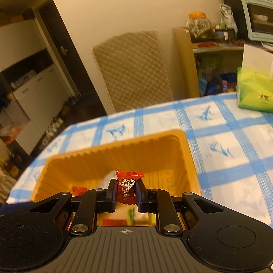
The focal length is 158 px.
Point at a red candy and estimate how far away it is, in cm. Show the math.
Pixel: (127, 184)
Edge pixels: (128, 205), (130, 171)
Span in the image = sqrt((130 - 128)^2 + (205 - 171)^2) = 34 px
Physical span: about 3.0 cm
Depth = focal length * physical span / span in the image = 158 * 3.0 / 34 = 13.9 cm
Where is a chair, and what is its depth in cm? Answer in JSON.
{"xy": [135, 69], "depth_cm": 91.3}
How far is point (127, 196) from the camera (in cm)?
12.8
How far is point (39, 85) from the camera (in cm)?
211.5
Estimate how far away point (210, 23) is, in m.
0.633
